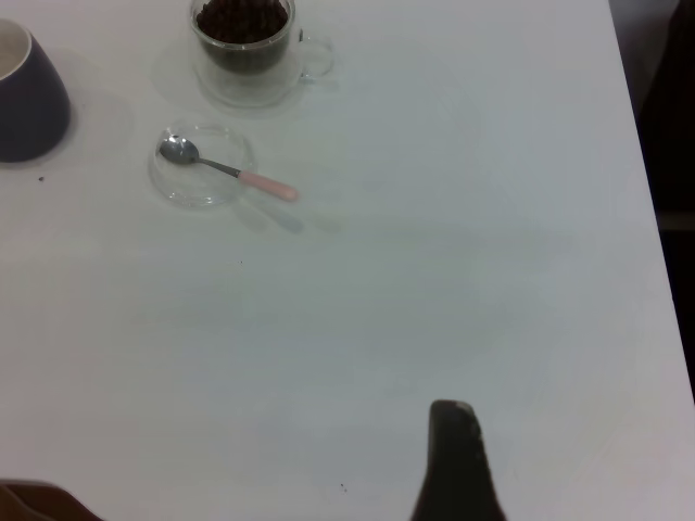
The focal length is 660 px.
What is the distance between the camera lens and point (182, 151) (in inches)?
21.60

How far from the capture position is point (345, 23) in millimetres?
626

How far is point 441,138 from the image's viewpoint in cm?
56.7

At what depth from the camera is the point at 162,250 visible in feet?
1.67

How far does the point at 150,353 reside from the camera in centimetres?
47.0

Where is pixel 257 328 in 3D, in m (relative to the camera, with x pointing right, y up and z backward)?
(-0.061, -0.045, -0.482)

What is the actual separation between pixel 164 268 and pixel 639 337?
35.6 centimetres

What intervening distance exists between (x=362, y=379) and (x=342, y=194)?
0.16 metres

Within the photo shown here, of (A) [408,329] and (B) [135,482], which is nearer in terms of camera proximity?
(B) [135,482]

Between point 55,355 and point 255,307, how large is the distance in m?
0.14

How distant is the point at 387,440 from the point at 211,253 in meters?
0.19

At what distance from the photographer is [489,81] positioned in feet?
1.96

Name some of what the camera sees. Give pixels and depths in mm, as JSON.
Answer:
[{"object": "spoon", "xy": [227, 170], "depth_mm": 532}]

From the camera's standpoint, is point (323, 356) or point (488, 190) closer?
point (323, 356)

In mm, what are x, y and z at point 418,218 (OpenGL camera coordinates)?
(62, 38, -530)

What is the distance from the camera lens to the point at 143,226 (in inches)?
20.36

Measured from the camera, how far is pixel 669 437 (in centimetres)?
45.5

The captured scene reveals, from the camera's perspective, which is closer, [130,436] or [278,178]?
[130,436]
